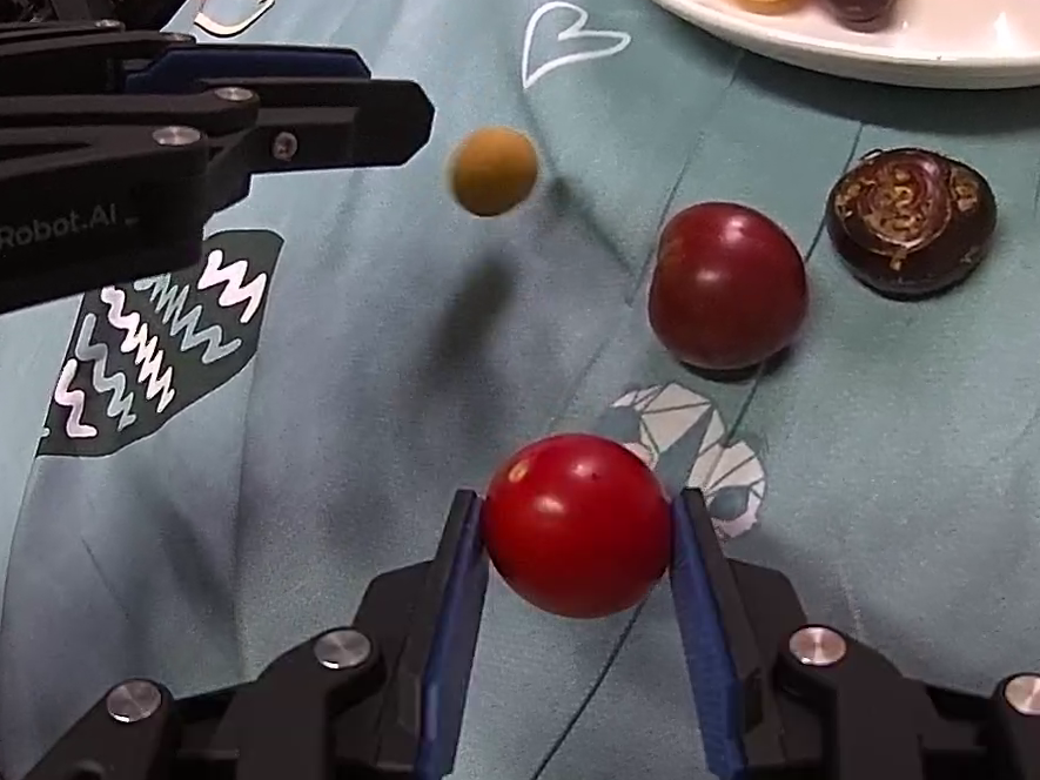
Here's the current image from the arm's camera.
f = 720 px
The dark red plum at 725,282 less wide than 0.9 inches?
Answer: No
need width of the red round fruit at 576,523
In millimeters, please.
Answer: I'd estimate 29 millimeters.
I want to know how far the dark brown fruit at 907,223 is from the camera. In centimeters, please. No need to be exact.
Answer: That's 16 centimeters.
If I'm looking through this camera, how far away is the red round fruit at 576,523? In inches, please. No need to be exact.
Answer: Roughly 4 inches.
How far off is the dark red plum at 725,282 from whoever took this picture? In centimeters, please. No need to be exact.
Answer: About 16 centimeters from the camera.
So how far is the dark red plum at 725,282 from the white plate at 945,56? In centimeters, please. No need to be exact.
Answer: Best guess: 8 centimeters.
